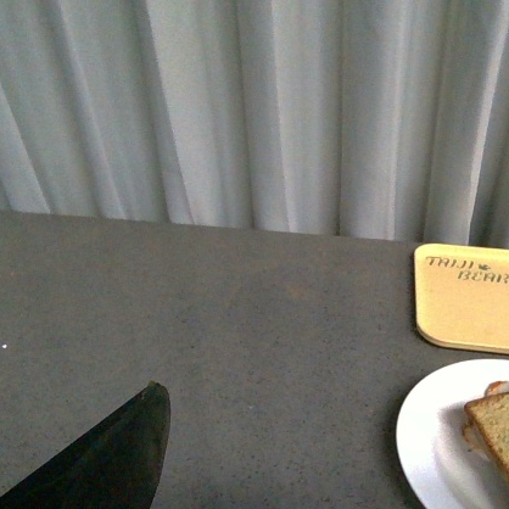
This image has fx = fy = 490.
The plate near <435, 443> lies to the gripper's right.
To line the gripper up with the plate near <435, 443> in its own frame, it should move 0.084 metres right and 0.220 metres down.
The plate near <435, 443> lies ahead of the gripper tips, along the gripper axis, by 0.197 metres.
